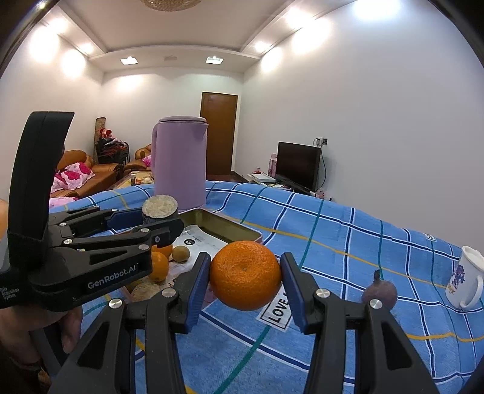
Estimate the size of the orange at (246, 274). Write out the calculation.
True span: about 4.3 cm
Opposite edges: (212, 288), (278, 263)
Span in pixels = sqrt((278 - 212)^2 + (288 - 263)^2) = 71 px
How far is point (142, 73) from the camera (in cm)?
305.8
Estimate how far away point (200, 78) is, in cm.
358.2
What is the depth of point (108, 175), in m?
2.39
